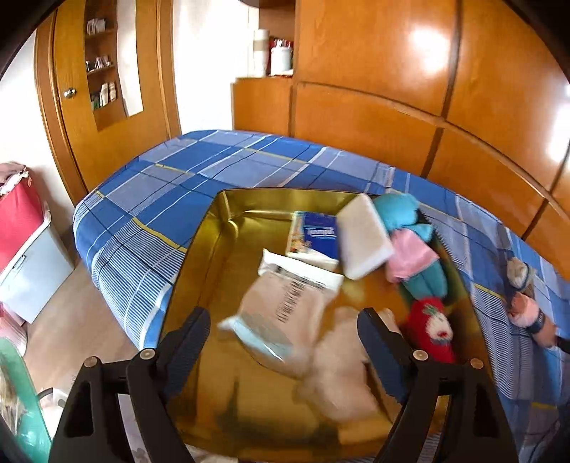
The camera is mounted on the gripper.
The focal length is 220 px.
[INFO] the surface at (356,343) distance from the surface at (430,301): 9.0 cm
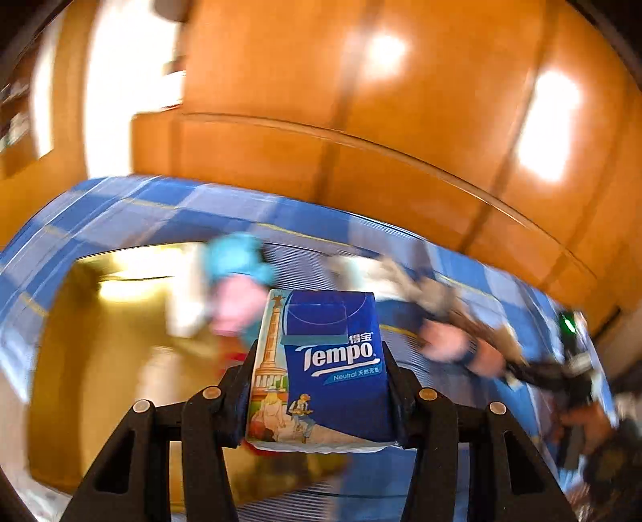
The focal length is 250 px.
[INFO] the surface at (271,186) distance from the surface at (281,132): 12.7 cm
